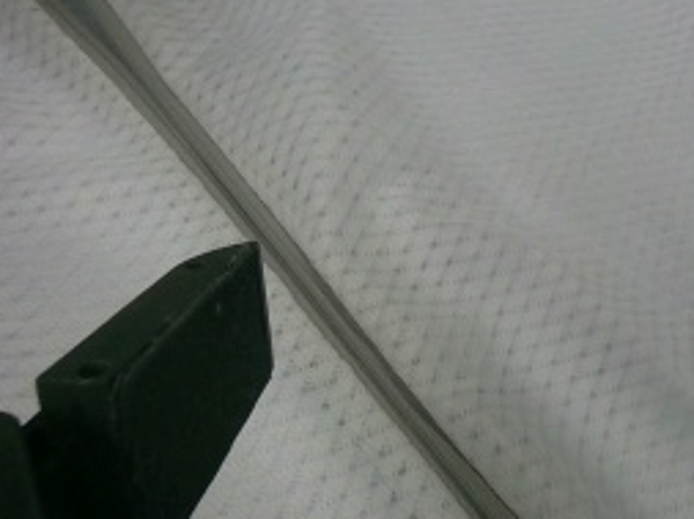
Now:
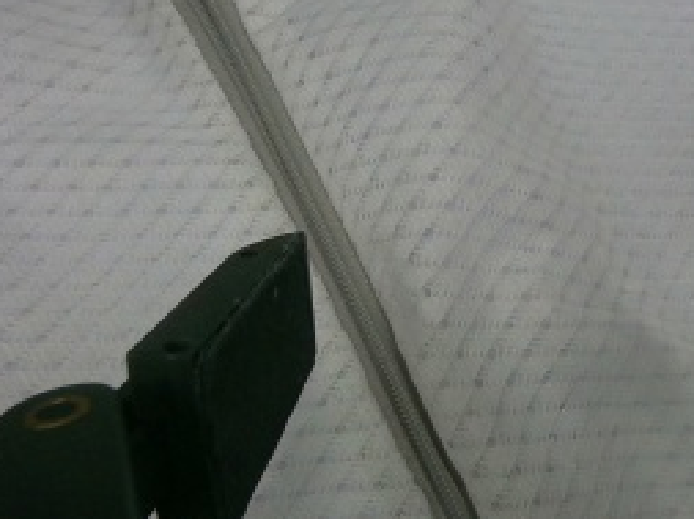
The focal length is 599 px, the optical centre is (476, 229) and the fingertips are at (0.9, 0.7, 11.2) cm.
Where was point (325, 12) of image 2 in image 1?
[222, 57]
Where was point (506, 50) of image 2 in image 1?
[365, 69]
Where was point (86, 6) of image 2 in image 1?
[34, 87]
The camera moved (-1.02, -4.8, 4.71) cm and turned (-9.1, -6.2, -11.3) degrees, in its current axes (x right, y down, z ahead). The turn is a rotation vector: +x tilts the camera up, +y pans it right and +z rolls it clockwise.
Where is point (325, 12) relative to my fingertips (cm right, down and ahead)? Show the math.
Match in image 1: (222, 57)
Lens distortion: small
Corrected for the turn = (222, 57) rotated by (9.1, 6.2, 11.3) degrees = (330, -85)
Disparity in y = -85 - 12 = -97 px
Pixels from centre = -85 - 229 = -314 px
Depth = (focal length * move down - pixels from centre * move ahead) / disparity = (599 * (-4.8) - (-314) * 4.71) / (-97) = (-2875.2 - (-1478.94)) / (-97) = -1396.26 / (-97) = 14.4 cm
Right of the camera = (x - centre x) * depth / focal length = (325 - 476) * 14.4 / 599 = -3.6 cm
Down from the camera = (y - centre y) * depth / focal length = (12 - 229) * 14.4 / 599 = -5.2 cm
From the fingertips = (right, down, depth) - fingertips = (-3.6, -5.2, 14.4) - (0.9, 0.7, 11.2) = (-4.5, -5.9, 3.2) cm
Between the fingers? no
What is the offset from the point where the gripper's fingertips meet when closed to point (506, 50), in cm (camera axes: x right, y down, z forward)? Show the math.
Match in image 1: (365, 69)
Lens distortion: small
Corrected for the turn = (365, 69) rotated by (9.1, 6.2, 11.3) degrees = (471, -49)
Disparity in y = -49 - 50 = -99 px
Pixels from centre = -49 - 229 = -278 px
Depth = (focal length * move down - pixels from centre * move ahead) / disparity = (599 * (-4.8) - (-278) * 4.71) / (-99) = (-2875.2 - (-1309.38)) / (-99) = -1565.82 / (-99) = 15.8 cm
Right of the camera = (x - centre x) * depth / focal length = (506 - 476) * 15.8 / 599 = 0.8 cm
Down from the camera = (y - centre y) * depth / focal length = (50 - 229) * 15.8 / 599 = -4.7 cm
From the fingertips = (right, down, depth) - fingertips = (0.8, -4.7, 15.8) - (0.9, 0.7, 11.2) = (-0.1, -5.4, 4.6) cm
Between the fingers? no
